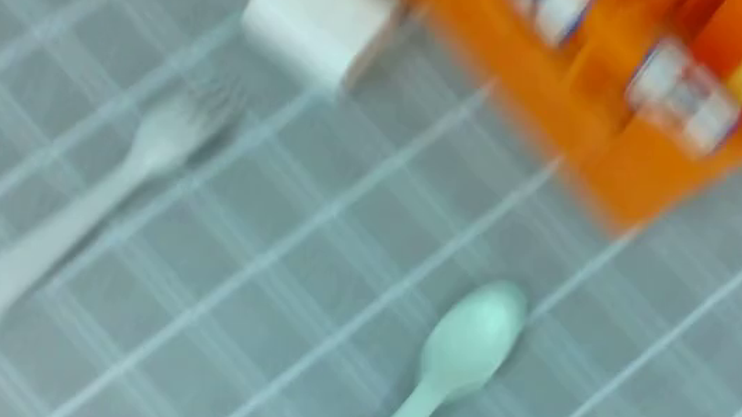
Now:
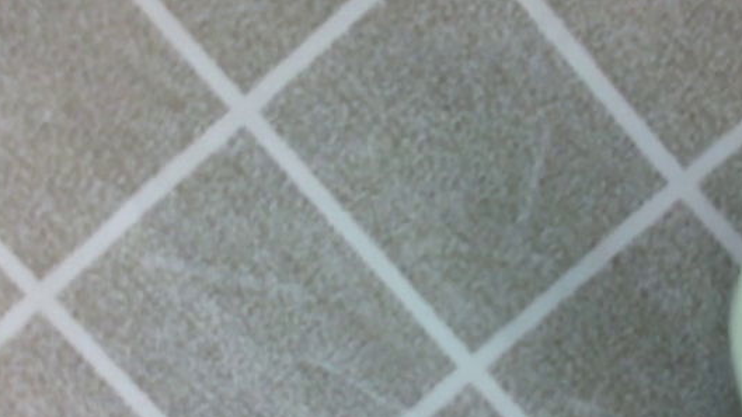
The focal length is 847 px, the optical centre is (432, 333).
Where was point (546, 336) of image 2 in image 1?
[360, 336]
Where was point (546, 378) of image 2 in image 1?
[360, 350]
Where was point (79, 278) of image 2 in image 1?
[206, 310]
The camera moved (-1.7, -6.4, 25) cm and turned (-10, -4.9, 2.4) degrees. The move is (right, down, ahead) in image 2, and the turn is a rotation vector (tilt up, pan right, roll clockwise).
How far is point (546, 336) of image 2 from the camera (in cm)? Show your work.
Match in image 1: (360, 336)
Lens distortion: small
Corrected for the turn = (360, 336) rotated by (10, 4.9, -2.4) degrees = (429, 188)
Shift in y = 188 − 336 = -148 px
Pixels from centre = 188 − 333 = -145 px
Depth = (focal length × move down − pixels from centre × move ahead) ÷ shift = (847 × (-6.4) − (-145) × 25) ÷ (-148) = (-5420.8 − (-3625)) ÷ (-148) = -1795.8 ÷ (-148) = 12.1 cm
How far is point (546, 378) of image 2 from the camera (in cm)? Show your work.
Match in image 1: (360, 350)
Lens distortion: small
Corrected for the turn = (360, 350) rotated by (10, 4.9, -2.4) degrees = (430, 203)
Shift in y = 203 − 378 = -175 px
Pixels from centre = 203 − 333 = -130 px
Depth = (focal length × move down − pixels from centre × move ahead) ÷ shift = (847 × (-6.4) − (-130) × 25) ÷ (-175) = (-5420.8 − (-3250)) ÷ (-175) = -2170.8 ÷ (-175) = 12.4 cm
